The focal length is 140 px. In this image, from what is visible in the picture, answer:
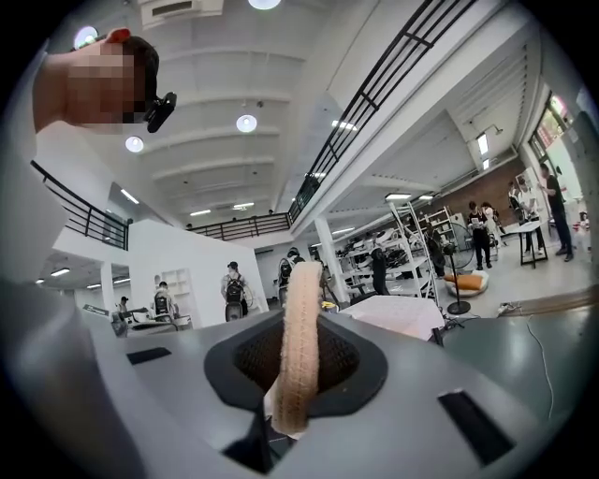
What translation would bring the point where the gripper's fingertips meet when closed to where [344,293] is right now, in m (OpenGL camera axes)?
(1.126, -1.261, -3.268)

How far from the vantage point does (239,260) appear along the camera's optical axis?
3.740 metres

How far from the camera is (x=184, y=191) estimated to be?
18.146 ft

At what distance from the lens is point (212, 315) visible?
10.251ft

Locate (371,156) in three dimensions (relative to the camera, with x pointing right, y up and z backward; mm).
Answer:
(1045, 1255, -1790)

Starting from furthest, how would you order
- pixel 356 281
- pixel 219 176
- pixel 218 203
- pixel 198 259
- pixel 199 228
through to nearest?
pixel 218 203, pixel 219 176, pixel 199 228, pixel 356 281, pixel 198 259

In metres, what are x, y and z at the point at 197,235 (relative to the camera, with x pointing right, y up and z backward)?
(-2.907, 0.170, -3.467)

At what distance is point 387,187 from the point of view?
348.5 cm

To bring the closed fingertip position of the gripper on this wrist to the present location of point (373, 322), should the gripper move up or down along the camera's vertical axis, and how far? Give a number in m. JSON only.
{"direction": "down", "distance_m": 0.474}

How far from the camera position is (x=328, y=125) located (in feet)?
15.354

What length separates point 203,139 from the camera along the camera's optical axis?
3832mm

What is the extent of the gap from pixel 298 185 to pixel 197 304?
25.488 feet

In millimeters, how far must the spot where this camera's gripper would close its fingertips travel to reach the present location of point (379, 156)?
2310

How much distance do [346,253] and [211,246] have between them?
3.519m

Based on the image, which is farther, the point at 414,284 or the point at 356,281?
the point at 356,281

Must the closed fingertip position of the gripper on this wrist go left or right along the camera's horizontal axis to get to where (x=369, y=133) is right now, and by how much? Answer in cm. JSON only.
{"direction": "right", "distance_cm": 97.3}

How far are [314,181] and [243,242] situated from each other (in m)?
3.402

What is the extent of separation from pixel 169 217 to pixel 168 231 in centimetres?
527.0

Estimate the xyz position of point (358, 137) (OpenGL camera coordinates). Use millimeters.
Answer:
(883, 1566, -1777)

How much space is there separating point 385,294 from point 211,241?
4156 millimetres

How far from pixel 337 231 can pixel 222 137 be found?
19.678 ft

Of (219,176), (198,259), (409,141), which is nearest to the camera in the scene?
(409,141)

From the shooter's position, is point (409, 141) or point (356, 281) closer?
point (409, 141)

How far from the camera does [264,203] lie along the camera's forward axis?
8.922 meters

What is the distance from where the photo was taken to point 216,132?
3.800 meters

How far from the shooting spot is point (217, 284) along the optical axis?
3.359m
